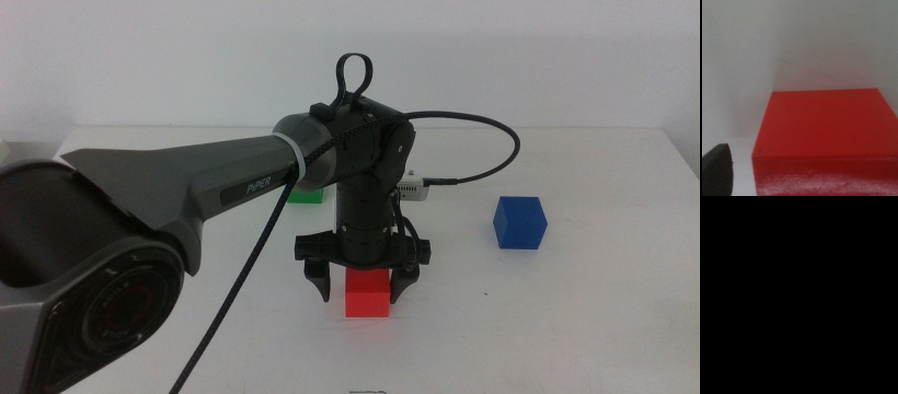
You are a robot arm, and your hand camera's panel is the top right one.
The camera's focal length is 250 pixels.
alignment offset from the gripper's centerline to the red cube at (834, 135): right by 0.005 m, then up by 0.027 m
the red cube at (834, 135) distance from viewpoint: 0.085 m
